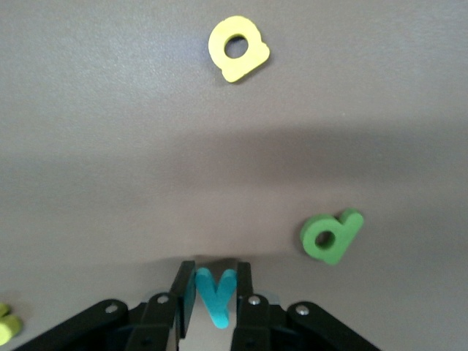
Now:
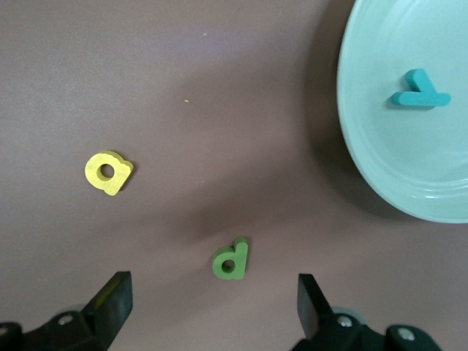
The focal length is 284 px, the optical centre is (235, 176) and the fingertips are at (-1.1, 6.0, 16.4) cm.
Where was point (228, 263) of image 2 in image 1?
[324, 236]
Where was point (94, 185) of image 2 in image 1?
[213, 58]
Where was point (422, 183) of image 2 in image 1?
out of view
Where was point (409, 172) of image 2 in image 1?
out of view
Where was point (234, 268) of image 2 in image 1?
[331, 245]
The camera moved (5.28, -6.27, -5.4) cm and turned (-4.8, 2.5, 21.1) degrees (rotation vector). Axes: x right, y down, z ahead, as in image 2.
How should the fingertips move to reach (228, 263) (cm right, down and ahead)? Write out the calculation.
Match in image 1: (324, 236)
Lens distortion: small
Corrected for the turn = (324, 236) rotated by (4.8, -2.5, -21.1) degrees = (321, 179)
Shift in x = 321 − 228 = 93 px
Pixels from centre = 321 − 235 = 86 px
Depth = (focal length × move right − pixels from centre × move ahead) / shift = (284 × 5.28 − 86 × (-5.4)) / 93 = (1499.52 − (-464.4)) / 93 = 1963.92 / 93 = 21.1 cm
Right of the camera = (x − centre x) × depth / focal length = (228 − 235) × 21.1 / 284 = -0.5 cm
Down from the camera = (y − centre y) × depth / focal length = (263 − 176) × 21.1 / 284 = 6.5 cm
From the fingertips = (right, down, depth) − fingertips = (-0.5, 6.5, 21.1) − (-1.1, 6.0, 16.4) = (0.6, 0.5, 4.7) cm
Is that point where the fingertips would close? no
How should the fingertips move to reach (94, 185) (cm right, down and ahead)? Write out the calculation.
Match in image 1: (213, 58)
Lens distortion: small
Corrected for the turn = (213, 58) rotated by (4.8, -2.5, -21.1) degrees = (152, 48)
Shift in y = 48 − 185 = -137 px
Pixels from centre = 48 − 176 = -128 px
Depth = (focal length × move down − pixels from centre × move ahead) / shift = (284 × (-6.27) − (-128) × (-5.4)) / (-137) = (-1780.68 − 691.2) / (-137) = -2471.88 / (-137) = 18.0 cm
Right of the camera = (x − centre x) × depth / focal length = (94 − 235) × 18.0 / 284 = -8.9 cm
Down from the camera = (y − centre y) × depth / focal length = (185 − 176) × 18.0 / 284 = 0.6 cm
From the fingertips = (right, down, depth) − fingertips = (-8.9, 0.6, 18.0) − (-1.1, 6.0, 16.4) = (-7.8, -5.4, 1.6) cm
Is that point where the fingertips would close? no
